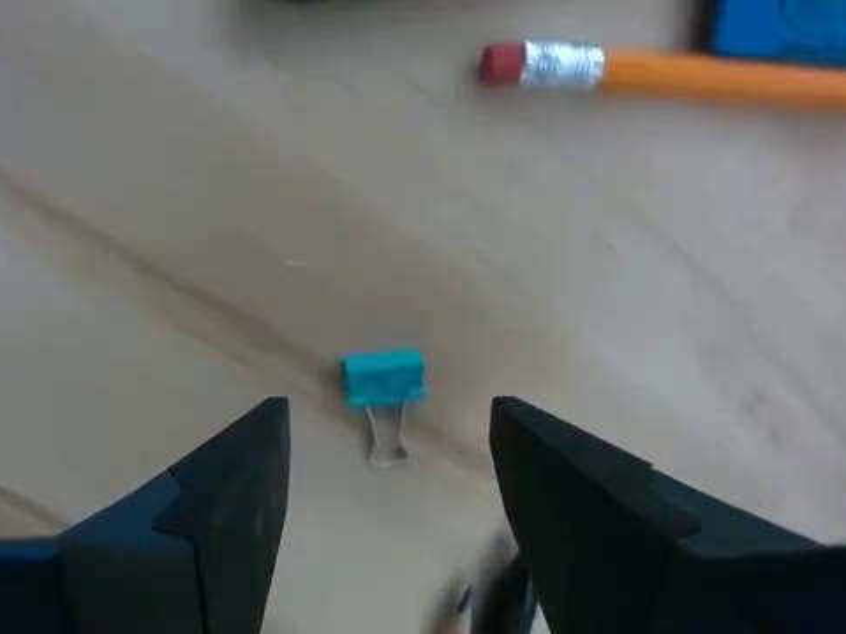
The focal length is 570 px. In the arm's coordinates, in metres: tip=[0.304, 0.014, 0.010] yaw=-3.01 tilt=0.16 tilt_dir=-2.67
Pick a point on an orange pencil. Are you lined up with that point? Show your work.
Orange pencil: pixel (688, 78)
Where the gripper would land: (382, 402)
Gap right in the image ≈ 0.056 m
Gap up in the image ≈ 0.063 m
Image right, in the arm's axes = (cos(yaw), sin(yaw)) = (cos(-3.01), sin(-3.01)) = (-0.991, -0.131)
Image up, in the arm's axes = (-sin(yaw), cos(yaw)) = (0.131, -0.991)
Move = gap right × image right + gap up × image up = 0.056 × (-0.991, -0.131) + 0.063 × (0.131, -0.991) = (-0.047, -0.070) m
Goal = tip + move = (0.304, 0.014) + (-0.047, -0.070) = (0.257, -0.056) m
Distance to move = √((-0.047)² + (-0.070)²) = 0.084 m
Lined up (within 0.02 m)? 0.084 ≥ 0.02, so no
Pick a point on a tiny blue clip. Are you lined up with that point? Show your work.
Tiny blue clip: pixel (383, 377)
Where the gripper would land: (382, 402)
Gap right in the image ≈ 0.000 m
Gap up in the image ≈ 0.006 m
Image right, in the arm's axes = (cos(yaw), sin(yaw)) = (cos(-3.01), sin(-3.01)) = (-0.991, -0.131)
Image up, in the arm's axes = (-sin(yaw), cos(yaw)) = (0.131, -0.991)
Move = gap right × image right + gap up × image up = 0.000 × (-0.991, -0.131) + 0.006 × (0.131, -0.991) = (0.001, -0.006) m
Goal = tip + move = (0.304, 0.014) + (0.001, -0.006) = (0.305, 0.008) m
Distance to move = √(0.001² + (-0.006)²) = 0.006 m
Lined up (within 0.02 m)? 0.006 < 0.02, so yes
